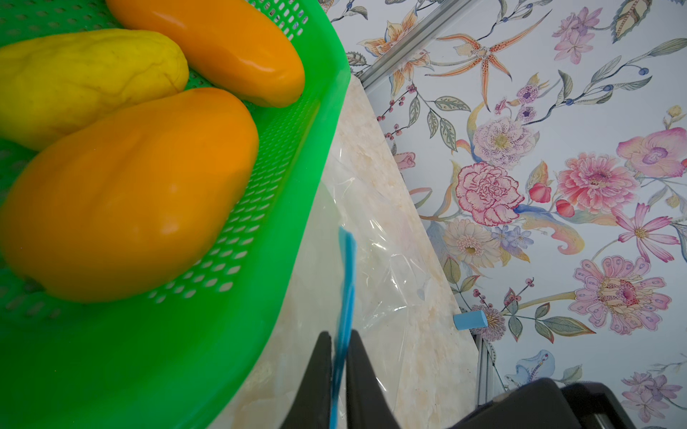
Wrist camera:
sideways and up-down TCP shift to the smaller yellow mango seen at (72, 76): 0.12 m to the left / 0.09 m up
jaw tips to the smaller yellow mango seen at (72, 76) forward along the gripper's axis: 0.06 m
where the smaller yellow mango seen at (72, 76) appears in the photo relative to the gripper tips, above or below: above
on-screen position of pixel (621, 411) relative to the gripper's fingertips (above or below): below
